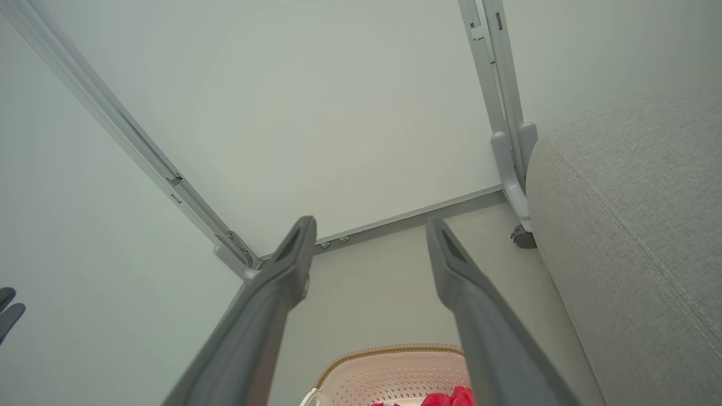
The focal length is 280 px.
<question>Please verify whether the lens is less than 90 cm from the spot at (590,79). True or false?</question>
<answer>True</answer>
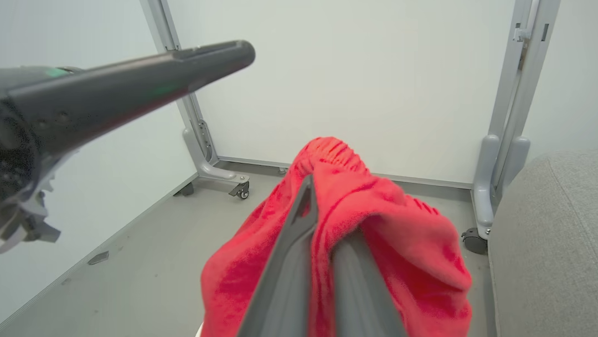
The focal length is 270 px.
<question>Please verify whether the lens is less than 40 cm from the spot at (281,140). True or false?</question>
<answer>False</answer>
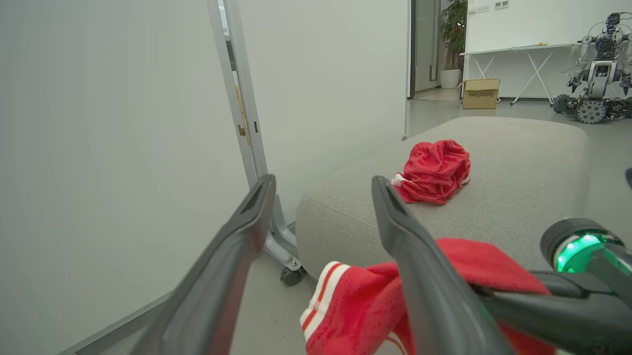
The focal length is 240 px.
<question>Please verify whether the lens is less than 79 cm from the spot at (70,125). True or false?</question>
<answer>True</answer>
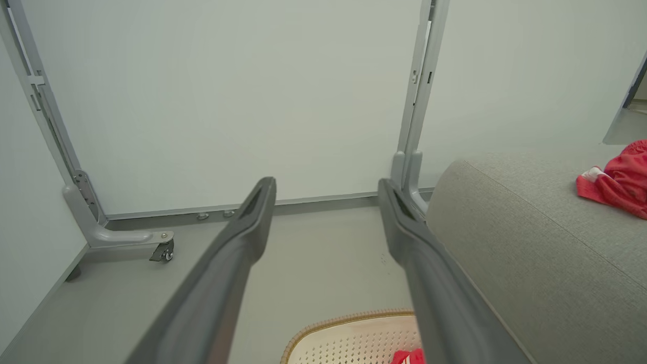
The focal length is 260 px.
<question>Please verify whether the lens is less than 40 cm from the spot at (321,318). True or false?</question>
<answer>False</answer>
